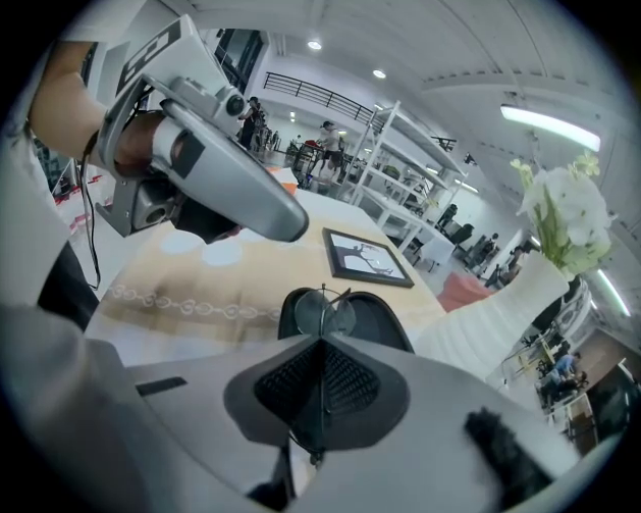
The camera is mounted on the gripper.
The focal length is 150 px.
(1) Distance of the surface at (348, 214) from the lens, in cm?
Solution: approx. 57.7 cm
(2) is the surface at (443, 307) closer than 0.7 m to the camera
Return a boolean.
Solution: false
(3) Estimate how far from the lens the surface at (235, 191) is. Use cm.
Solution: approx. 7.7 cm
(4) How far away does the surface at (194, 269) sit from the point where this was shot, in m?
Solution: approx. 0.179 m
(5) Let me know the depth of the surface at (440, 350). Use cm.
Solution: approx. 12.6 cm
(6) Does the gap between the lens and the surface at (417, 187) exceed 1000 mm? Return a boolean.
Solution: true
